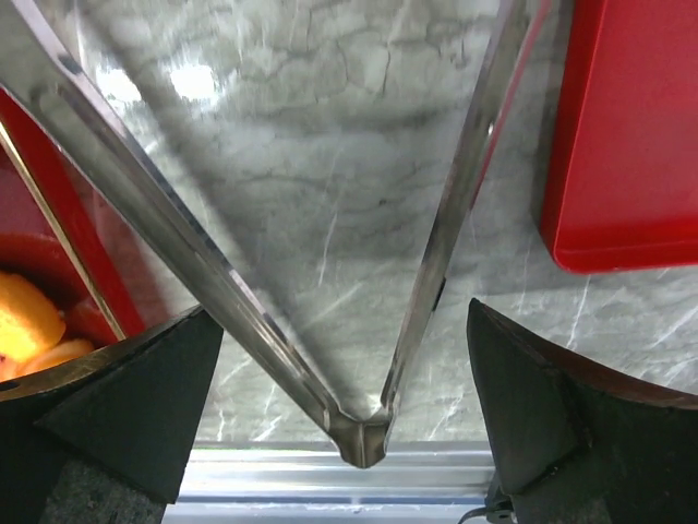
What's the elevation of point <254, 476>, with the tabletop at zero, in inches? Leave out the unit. 0.0
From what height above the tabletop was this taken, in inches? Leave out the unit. 4.5
